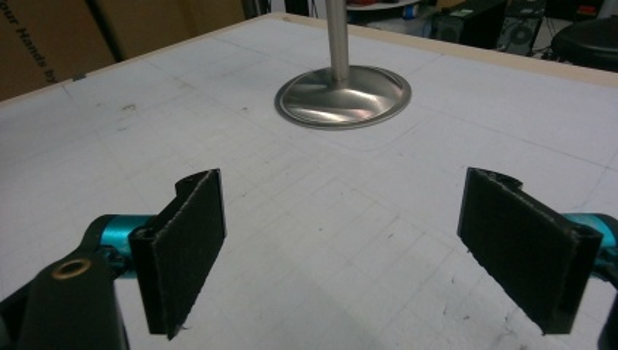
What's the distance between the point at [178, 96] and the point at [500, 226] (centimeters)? The point at [178, 96] and the point at [500, 226] are 39.6 cm apart.
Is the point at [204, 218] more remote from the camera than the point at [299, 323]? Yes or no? no
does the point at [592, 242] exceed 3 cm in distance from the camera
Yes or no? yes
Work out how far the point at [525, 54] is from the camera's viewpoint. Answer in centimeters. The point at [525, 54] lies at roughly 138.4 cm from the camera.
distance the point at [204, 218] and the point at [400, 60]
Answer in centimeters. The vector from the point at [204, 218] to the point at [400, 60] has a length of 37.8 cm.
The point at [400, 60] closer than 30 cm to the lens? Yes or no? no
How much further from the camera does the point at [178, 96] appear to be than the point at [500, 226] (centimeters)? Seen from the camera, the point at [178, 96] lies further off than the point at [500, 226] by about 31.4 cm.
